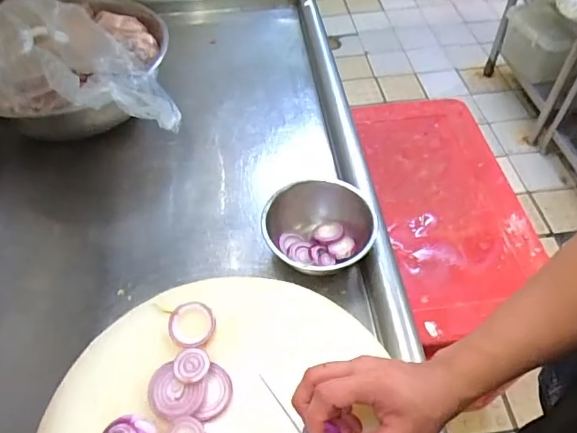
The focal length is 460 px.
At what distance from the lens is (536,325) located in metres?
0.38

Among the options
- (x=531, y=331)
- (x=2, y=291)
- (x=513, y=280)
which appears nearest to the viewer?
(x=531, y=331)

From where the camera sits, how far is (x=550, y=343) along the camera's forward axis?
377 mm

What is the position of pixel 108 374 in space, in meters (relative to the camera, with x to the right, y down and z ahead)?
(-0.183, 0.160, 0.471)

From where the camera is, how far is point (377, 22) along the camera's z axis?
90.20 inches

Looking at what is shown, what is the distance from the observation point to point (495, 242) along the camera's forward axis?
965mm

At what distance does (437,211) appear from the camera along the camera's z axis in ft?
3.35

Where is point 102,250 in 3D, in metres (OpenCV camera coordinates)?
(-0.277, 0.051, 0.690)

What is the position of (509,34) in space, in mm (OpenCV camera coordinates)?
(879, -723, 1839)

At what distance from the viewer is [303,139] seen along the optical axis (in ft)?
2.58

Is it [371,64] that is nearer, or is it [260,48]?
[260,48]

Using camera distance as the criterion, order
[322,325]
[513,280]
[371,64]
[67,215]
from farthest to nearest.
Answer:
[371,64] > [513,280] > [67,215] > [322,325]

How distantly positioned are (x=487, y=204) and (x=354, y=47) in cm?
153.1

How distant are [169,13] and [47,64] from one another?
0.52m

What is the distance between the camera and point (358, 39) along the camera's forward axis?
2.34 m

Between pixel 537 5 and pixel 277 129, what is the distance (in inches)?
55.11

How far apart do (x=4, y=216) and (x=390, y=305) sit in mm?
570

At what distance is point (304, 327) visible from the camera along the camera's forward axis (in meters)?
0.52

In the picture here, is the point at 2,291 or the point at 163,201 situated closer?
the point at 2,291

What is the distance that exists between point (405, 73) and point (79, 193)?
1825 mm

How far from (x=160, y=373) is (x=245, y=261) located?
0.22 m

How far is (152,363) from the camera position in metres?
0.48

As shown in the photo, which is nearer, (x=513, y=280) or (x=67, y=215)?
(x=67, y=215)
